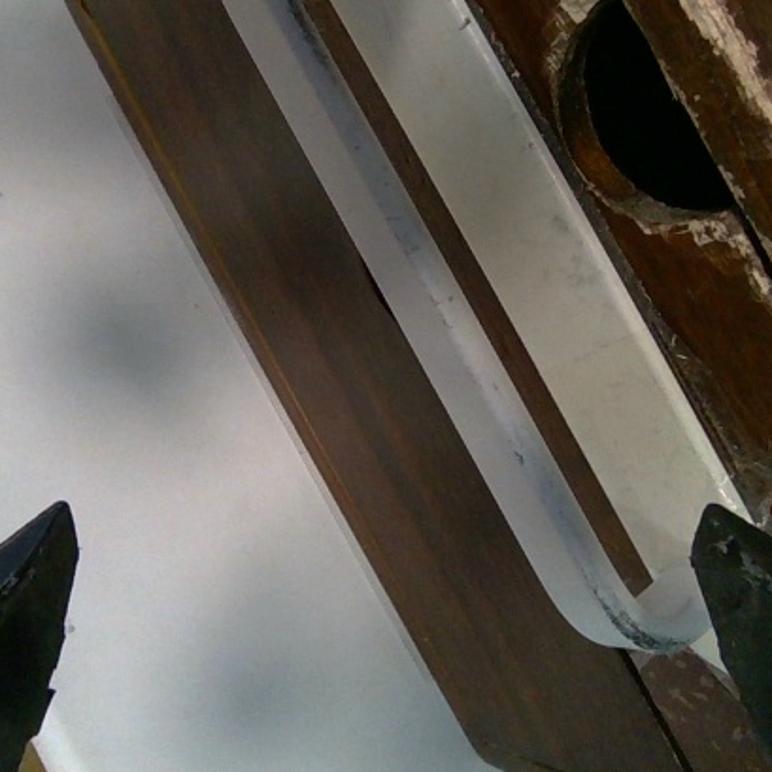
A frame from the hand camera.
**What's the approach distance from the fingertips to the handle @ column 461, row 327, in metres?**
0.043 m

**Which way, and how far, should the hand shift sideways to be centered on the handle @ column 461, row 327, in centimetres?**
1.9 cm to the right

